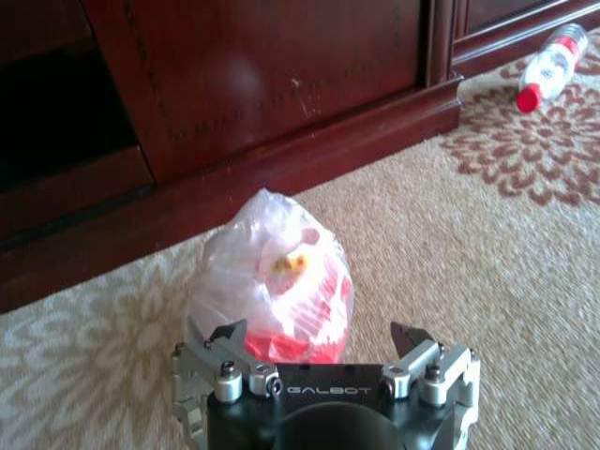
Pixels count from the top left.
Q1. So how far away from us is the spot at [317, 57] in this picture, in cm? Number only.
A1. 47.3

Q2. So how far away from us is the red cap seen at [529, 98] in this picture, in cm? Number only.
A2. 50.1

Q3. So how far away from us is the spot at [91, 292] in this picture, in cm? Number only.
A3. 48.0

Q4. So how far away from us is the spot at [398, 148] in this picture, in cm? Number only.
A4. 55.4

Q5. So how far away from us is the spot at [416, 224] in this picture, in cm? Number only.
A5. 43.2

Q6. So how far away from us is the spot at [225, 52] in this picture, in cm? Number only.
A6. 43.3

